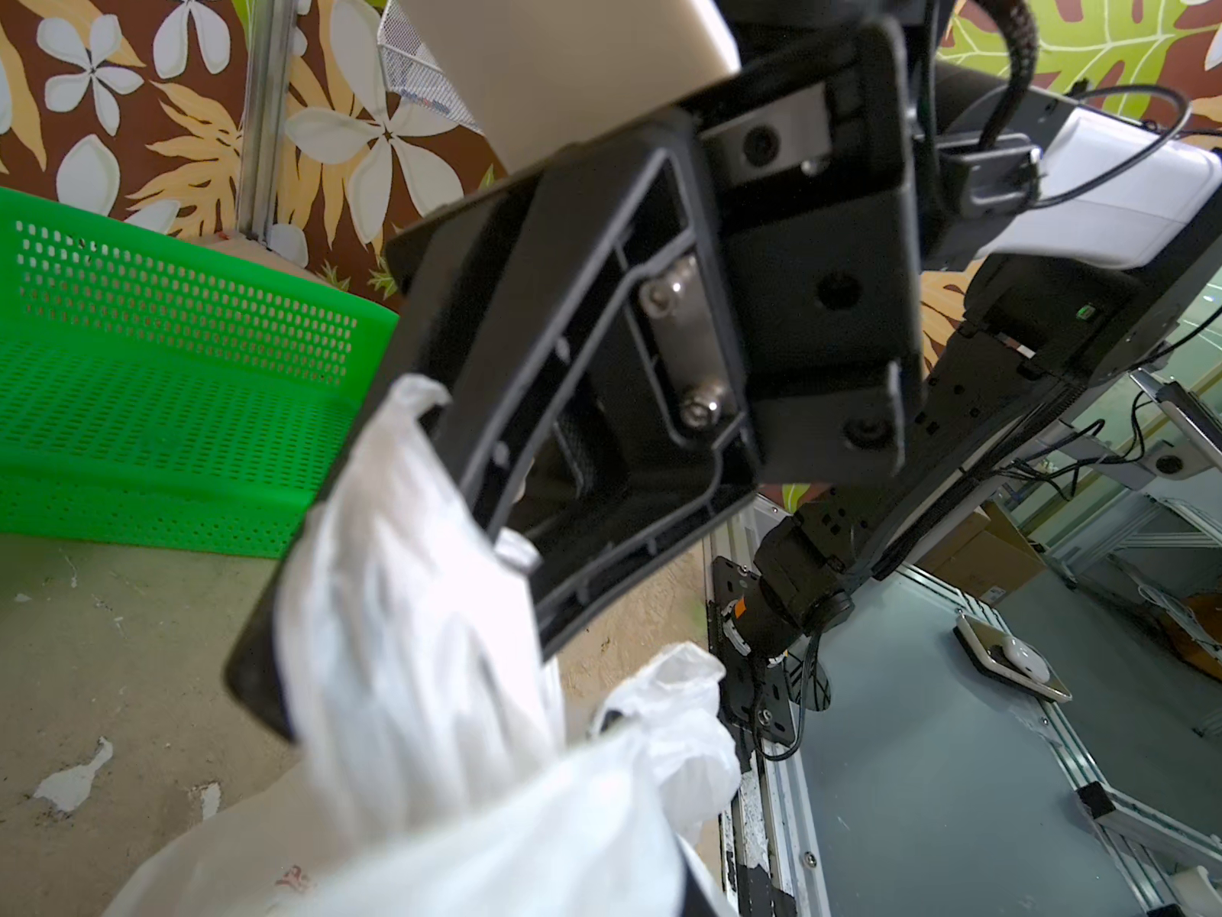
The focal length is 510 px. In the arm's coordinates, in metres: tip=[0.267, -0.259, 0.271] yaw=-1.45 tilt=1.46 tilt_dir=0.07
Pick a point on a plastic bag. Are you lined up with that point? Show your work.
Plastic bag: pixel (493, 813)
Spot straight below the gripper: below the image
Gap right in the image ≈ -0.022 m
Gap up in the image ≈ -0.026 m (measured in the arm's xy plane; from this camera angle, the point appears above the landing spot)
Image right, in the arm's axes = (cos(yaw), sin(yaw)) = (cos(-1.45), sin(-1.45)) = (0.121, -0.993)
Image up, in the arm's axes = (-sin(yaw), cos(yaw)) = (0.993, 0.121)
Move = gap right × image right + gap up × image up = -0.022 × (0.121, -0.993) + (-0.026) × (0.993, 0.121) = (-0.028, 0.019) m
Target = tip + move = (0.267, -0.259) + (-0.028, 0.019) = (0.239, -0.240) m
Distance to move = √((-0.028)² + 0.019²) = 0.034 m
Lined up (within 0.02 m)? 0.034 ≥ 0.02, so no
